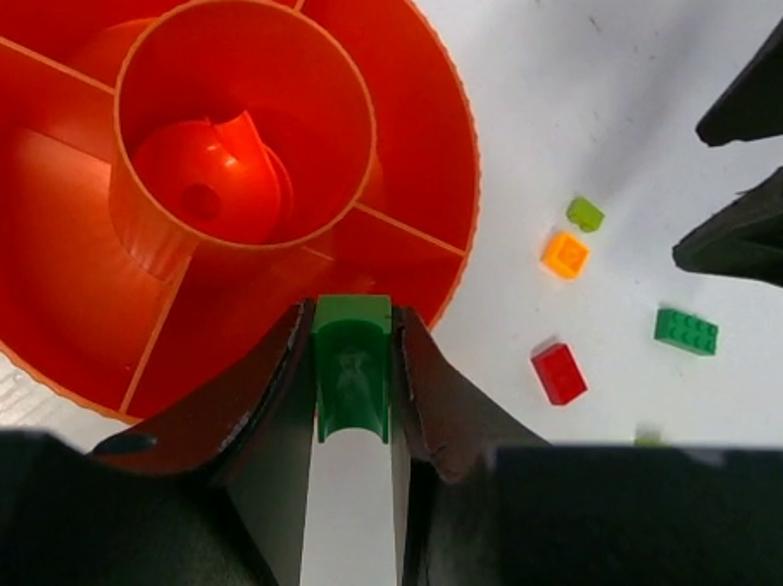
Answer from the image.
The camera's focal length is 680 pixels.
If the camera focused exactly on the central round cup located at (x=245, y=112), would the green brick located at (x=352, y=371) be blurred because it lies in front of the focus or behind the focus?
In front of the focus.
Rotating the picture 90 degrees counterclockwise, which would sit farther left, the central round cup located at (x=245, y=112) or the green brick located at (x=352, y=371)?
The central round cup.
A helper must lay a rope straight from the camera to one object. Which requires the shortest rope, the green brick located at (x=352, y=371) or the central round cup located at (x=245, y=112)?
The green brick.
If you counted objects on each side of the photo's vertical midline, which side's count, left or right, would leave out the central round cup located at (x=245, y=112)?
Right.
